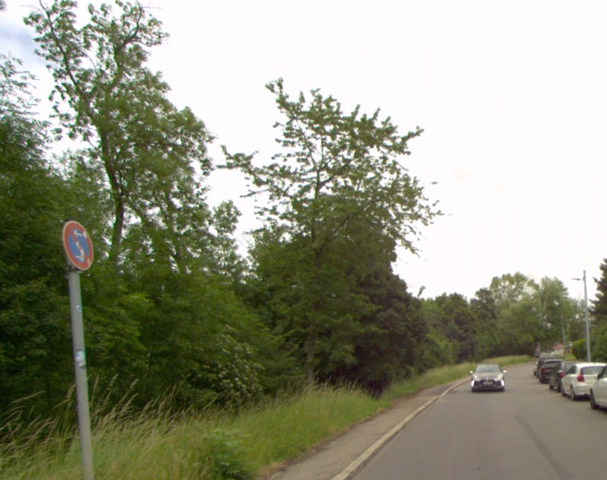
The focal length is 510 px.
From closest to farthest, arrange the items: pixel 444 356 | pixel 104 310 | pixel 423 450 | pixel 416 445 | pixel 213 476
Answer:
1. pixel 213 476
2. pixel 423 450
3. pixel 416 445
4. pixel 104 310
5. pixel 444 356

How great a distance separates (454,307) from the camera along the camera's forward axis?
6575 centimetres

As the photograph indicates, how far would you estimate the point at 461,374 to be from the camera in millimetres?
41807

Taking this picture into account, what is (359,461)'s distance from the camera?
25.8 feet

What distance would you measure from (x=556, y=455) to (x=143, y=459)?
19.4 ft

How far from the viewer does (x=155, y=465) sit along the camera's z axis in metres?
5.57

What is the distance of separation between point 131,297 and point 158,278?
1339 millimetres

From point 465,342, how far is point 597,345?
2678 cm

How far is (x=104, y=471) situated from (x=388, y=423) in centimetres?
928

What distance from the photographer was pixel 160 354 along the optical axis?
56.4ft

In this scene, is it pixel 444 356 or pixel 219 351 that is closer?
pixel 219 351

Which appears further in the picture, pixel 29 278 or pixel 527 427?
pixel 29 278

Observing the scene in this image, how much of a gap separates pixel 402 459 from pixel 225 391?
559 inches

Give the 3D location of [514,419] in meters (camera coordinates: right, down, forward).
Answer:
(5.35, 4.47, 11.77)

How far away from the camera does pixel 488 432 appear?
9811 millimetres

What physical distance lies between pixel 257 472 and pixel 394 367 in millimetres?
26580

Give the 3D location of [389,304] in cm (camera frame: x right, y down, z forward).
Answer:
(586, 416, 3479)

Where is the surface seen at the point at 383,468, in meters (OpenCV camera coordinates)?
(1.18, 3.53, 7.55)

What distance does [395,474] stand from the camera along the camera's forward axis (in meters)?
6.99

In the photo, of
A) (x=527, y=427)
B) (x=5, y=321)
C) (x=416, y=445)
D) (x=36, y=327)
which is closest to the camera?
(x=416, y=445)

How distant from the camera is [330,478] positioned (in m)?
6.87

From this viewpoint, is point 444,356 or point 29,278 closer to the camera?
point 29,278

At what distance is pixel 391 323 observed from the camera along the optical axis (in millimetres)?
33780
